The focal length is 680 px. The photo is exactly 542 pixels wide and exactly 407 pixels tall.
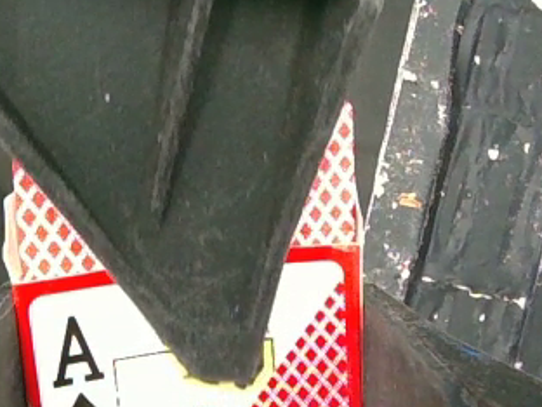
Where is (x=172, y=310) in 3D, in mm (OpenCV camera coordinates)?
(-17, 18, 116)

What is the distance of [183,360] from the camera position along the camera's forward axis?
0.398 ft

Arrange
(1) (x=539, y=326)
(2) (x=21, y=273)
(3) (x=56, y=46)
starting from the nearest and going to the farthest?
(3) (x=56, y=46)
(2) (x=21, y=273)
(1) (x=539, y=326)

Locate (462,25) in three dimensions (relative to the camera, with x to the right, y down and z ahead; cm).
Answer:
(10.5, -9.8, 38.8)

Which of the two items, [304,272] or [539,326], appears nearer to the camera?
[304,272]

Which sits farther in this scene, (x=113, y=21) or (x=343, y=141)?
(x=343, y=141)

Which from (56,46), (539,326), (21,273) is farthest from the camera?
(539,326)

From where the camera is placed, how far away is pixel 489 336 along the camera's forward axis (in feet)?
1.267

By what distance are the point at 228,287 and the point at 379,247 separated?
27.4cm

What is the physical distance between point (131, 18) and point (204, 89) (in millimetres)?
15

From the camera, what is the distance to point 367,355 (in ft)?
0.451

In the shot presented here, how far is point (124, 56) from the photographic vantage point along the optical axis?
0.099 metres

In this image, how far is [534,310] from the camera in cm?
38.7

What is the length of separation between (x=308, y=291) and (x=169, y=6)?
61mm

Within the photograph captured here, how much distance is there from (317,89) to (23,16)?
0.044 metres

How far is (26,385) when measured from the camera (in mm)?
124

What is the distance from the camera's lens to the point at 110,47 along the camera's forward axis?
9.8 centimetres

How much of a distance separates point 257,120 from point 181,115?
13mm

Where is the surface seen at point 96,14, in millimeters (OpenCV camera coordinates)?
(-25, -27, 96)

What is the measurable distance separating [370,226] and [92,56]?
29.8 centimetres

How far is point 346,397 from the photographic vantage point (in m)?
0.134

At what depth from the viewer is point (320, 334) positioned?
0.132 metres

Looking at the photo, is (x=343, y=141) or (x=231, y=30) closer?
(x=231, y=30)
